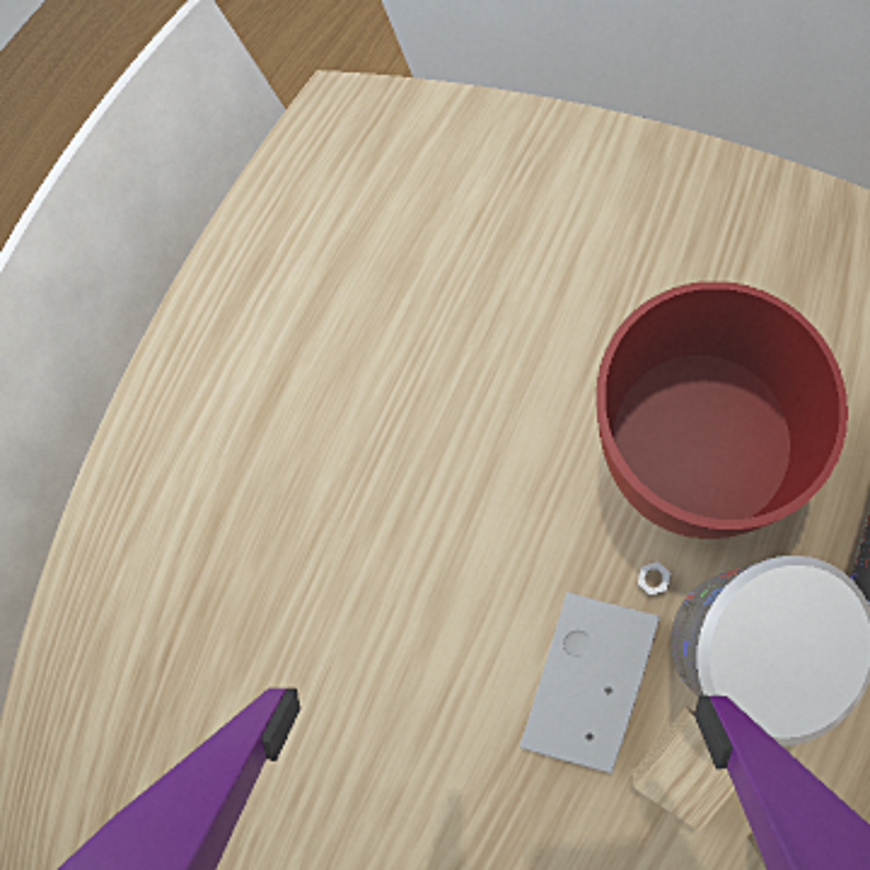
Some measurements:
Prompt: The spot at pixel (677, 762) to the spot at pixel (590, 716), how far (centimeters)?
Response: 5.2

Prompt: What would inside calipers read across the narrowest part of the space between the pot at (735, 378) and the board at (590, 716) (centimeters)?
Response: 4.3

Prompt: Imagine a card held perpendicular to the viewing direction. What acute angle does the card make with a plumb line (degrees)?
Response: 67

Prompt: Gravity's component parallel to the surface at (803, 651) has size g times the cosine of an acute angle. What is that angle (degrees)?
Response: 90

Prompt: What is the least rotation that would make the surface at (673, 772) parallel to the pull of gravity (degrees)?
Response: 90

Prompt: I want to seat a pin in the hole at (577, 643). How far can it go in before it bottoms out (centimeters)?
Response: 0.4

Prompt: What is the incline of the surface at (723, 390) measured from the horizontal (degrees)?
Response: 0

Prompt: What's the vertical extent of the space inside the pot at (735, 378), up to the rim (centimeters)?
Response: 7.2

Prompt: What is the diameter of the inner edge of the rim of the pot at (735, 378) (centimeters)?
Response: 11.0

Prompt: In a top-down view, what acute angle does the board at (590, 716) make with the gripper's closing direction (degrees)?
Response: 74

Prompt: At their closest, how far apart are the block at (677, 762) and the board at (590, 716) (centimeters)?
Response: 1.2

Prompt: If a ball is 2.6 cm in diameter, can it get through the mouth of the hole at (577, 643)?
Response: Nope.

